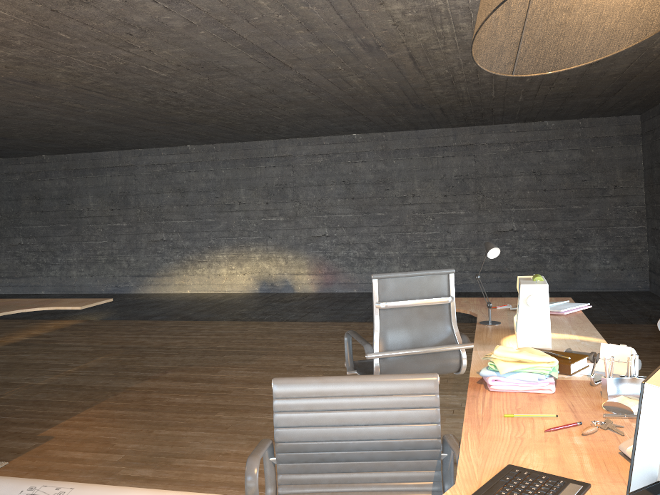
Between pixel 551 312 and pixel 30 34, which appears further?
pixel 30 34

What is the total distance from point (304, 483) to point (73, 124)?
7104 mm

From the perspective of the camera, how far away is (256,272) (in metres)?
10.9

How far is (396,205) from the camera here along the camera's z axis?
33.4ft

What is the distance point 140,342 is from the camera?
6.73 m

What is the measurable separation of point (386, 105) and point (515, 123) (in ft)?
10.5

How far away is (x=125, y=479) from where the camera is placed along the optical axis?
3.35m

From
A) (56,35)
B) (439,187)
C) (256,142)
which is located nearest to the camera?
(56,35)

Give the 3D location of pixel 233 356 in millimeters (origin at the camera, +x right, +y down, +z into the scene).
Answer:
(-891, 999, 5953)

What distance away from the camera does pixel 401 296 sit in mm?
3170

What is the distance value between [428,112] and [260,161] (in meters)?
3.65

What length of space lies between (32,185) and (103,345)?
21.4 feet

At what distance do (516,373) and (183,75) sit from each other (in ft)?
13.5

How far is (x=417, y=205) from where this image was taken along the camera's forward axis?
1008cm

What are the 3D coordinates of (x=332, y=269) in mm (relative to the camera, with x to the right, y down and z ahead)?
(47, 353, 10517)

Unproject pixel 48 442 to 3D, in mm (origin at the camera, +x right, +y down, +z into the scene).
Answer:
(-1696, 1167, 3923)

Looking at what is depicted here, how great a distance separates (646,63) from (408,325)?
3.91 m

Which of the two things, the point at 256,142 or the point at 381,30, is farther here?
the point at 256,142

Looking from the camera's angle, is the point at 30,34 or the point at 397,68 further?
the point at 397,68

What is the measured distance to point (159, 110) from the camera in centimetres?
702

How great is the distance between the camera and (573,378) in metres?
2.20

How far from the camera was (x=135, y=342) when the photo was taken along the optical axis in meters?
6.75

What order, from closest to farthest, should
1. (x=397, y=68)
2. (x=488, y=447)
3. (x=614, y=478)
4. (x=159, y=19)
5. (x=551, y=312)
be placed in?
(x=614, y=478), (x=488, y=447), (x=551, y=312), (x=159, y=19), (x=397, y=68)
